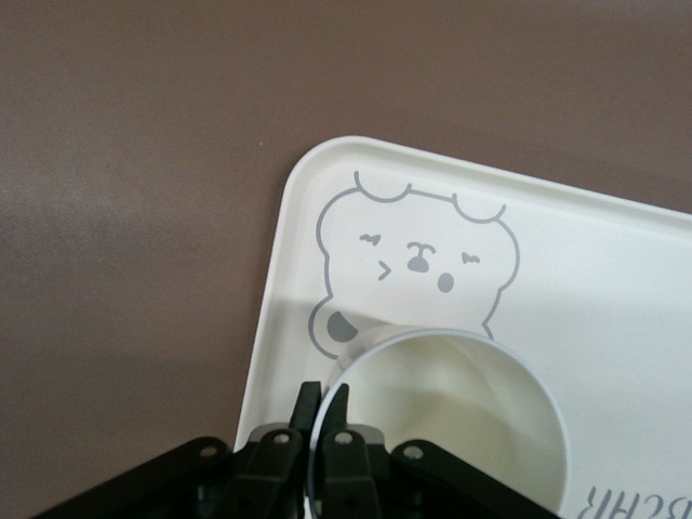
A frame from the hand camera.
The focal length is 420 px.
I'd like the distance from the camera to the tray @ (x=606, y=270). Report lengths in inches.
9
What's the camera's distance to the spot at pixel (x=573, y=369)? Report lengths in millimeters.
217
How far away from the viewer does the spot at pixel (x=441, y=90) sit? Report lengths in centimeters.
21
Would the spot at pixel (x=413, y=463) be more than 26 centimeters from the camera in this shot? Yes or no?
No.
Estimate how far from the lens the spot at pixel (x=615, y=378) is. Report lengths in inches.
9
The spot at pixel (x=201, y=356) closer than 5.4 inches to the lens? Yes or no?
No.
